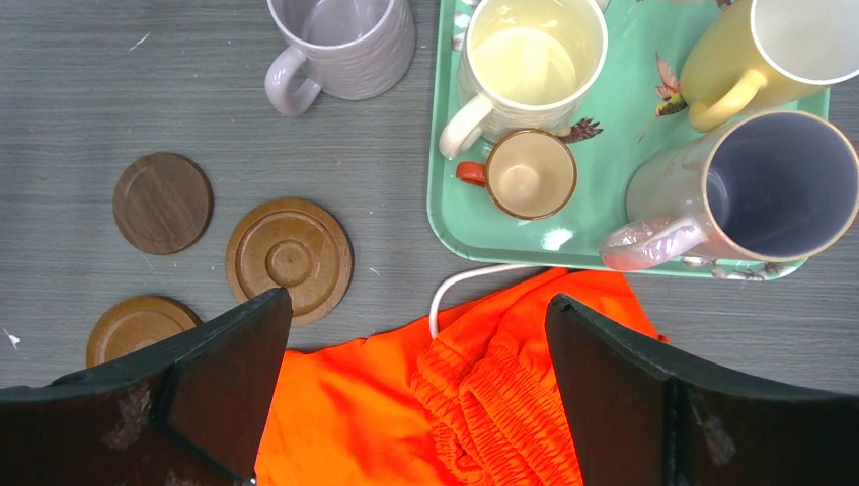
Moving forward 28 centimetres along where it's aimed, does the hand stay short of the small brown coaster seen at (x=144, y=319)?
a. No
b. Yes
a

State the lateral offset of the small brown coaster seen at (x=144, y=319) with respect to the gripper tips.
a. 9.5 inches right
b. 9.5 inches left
b

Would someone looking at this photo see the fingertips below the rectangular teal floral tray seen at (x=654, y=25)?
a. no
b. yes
b

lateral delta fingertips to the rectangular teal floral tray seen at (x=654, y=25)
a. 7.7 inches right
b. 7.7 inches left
a

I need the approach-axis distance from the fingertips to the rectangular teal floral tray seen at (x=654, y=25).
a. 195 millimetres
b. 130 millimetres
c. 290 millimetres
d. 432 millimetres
c

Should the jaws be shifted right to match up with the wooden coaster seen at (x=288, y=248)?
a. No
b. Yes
a

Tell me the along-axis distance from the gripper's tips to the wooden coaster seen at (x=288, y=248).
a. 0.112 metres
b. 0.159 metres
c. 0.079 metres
b

